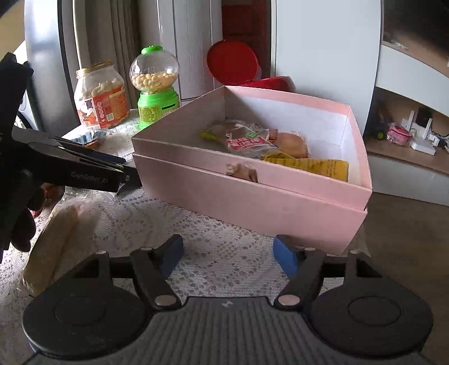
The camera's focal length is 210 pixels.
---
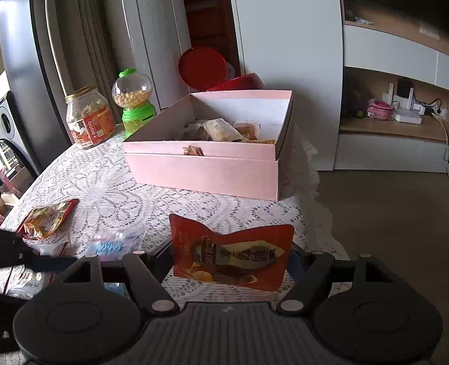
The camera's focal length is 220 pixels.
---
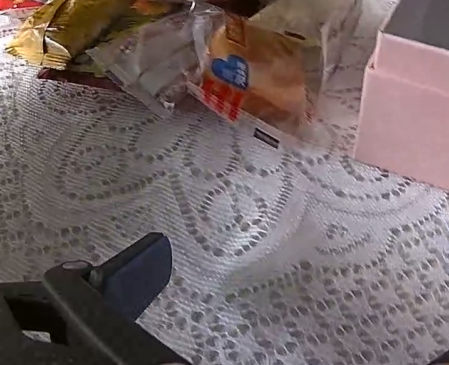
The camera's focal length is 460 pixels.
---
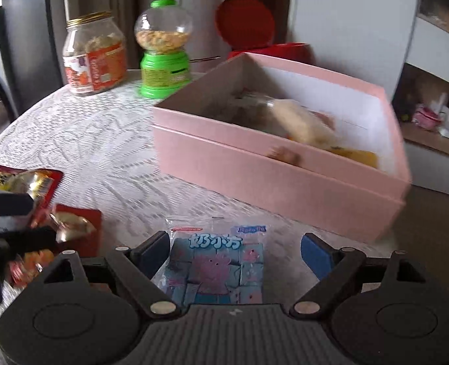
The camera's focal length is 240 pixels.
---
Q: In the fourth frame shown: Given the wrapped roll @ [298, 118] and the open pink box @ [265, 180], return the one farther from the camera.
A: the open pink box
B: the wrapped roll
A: B: the wrapped roll
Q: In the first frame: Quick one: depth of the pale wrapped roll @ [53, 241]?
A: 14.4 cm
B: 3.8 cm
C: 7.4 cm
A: A: 14.4 cm
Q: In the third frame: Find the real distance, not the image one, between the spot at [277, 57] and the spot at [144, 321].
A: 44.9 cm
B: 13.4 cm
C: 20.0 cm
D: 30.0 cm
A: B: 13.4 cm
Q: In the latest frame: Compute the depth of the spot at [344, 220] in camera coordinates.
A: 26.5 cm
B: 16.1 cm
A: B: 16.1 cm
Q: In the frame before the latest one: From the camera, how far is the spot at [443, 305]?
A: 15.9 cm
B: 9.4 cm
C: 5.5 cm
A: A: 15.9 cm
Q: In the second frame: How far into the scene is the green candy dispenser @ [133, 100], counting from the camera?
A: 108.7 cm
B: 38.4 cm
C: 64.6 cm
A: B: 38.4 cm
